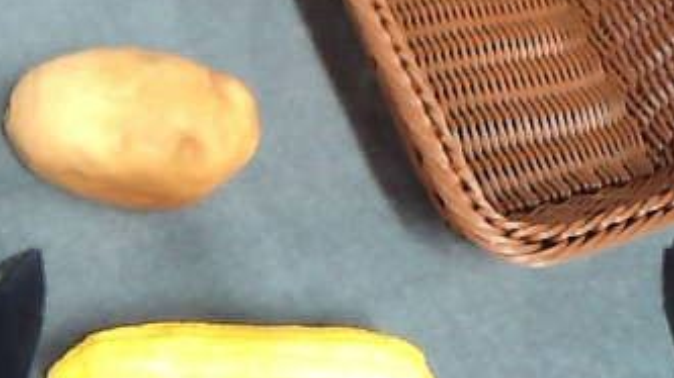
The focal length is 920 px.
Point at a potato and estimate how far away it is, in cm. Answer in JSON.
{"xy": [136, 128], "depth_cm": 33.0}
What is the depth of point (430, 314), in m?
0.395
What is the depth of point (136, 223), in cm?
37.1
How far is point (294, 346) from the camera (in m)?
0.325
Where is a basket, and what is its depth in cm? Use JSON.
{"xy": [577, 106], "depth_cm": 47.5}
